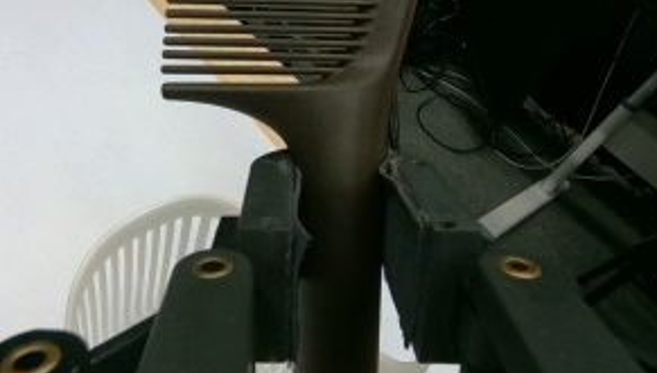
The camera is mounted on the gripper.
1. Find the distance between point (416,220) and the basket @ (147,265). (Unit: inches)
Approximately 6.4 in.
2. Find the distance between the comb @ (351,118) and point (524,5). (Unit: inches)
Approximately 65.5 in.
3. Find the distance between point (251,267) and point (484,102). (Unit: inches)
Approximately 70.4 in.
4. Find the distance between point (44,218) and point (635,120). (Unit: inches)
Approximately 57.4 in.
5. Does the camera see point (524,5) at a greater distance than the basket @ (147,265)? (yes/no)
Yes.
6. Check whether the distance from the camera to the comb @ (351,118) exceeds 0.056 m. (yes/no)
Yes.
